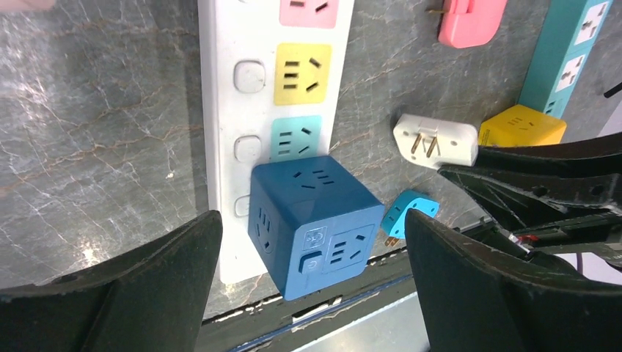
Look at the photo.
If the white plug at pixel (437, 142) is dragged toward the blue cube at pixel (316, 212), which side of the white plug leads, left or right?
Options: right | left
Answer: left
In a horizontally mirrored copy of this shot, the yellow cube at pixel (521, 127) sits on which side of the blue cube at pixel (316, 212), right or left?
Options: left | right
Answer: left
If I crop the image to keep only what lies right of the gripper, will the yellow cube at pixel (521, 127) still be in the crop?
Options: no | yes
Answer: yes
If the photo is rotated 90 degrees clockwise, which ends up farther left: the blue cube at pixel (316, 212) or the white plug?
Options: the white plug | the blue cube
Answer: the blue cube
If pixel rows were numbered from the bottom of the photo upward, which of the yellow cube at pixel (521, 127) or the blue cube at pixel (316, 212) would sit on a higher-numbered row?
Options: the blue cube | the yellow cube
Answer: the yellow cube
